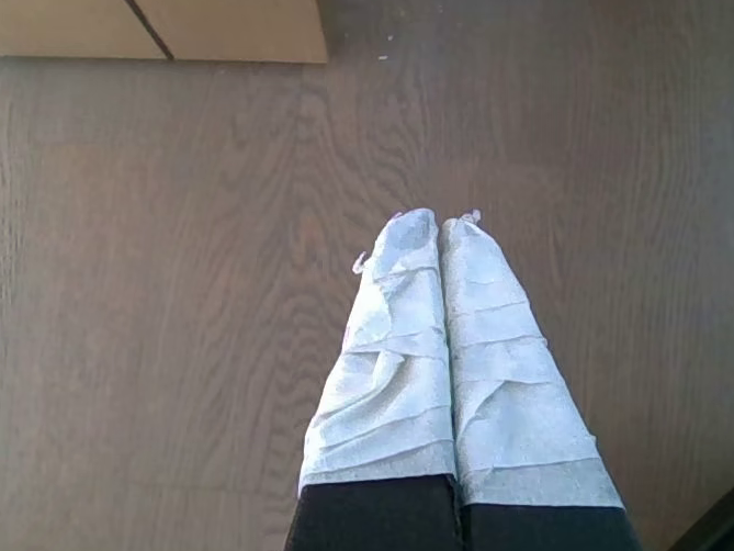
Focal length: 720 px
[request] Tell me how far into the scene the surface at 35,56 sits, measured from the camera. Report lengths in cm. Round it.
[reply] 72 cm
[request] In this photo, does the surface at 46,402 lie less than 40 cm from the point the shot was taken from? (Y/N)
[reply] N
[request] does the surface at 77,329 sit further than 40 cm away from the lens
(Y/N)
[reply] Y
